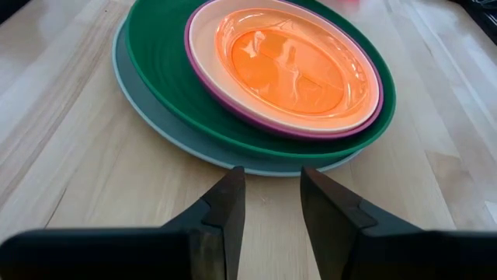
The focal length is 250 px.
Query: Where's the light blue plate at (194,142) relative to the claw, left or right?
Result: Left.
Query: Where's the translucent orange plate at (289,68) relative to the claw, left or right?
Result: Right.
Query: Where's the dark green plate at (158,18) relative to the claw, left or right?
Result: Left.
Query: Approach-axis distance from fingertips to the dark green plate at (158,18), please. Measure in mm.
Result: Roughly 156 mm.
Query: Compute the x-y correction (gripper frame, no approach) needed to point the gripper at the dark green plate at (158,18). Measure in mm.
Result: Left 93 mm and up 80 mm.
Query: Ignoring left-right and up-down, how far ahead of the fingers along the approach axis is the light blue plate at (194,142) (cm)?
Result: Roughly 6 cm.
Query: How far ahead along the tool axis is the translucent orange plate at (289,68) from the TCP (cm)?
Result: Roughly 15 cm.
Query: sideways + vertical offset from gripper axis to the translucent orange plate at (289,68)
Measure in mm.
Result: Right 28 mm and up 36 mm.
